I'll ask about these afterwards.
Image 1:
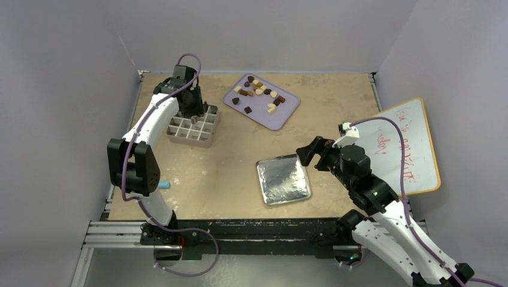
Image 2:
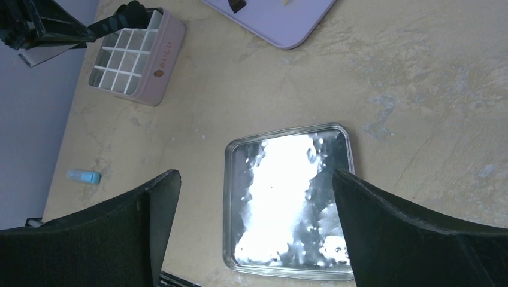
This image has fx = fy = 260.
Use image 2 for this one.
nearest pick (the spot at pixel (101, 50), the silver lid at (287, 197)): silver lid at (287, 197)
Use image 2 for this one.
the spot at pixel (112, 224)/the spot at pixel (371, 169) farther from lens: spot at pixel (371, 169)
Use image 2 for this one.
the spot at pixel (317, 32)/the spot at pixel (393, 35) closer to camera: spot at pixel (393, 35)
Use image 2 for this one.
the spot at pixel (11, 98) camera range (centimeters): 61.0
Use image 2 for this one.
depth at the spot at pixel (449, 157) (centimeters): 27.4
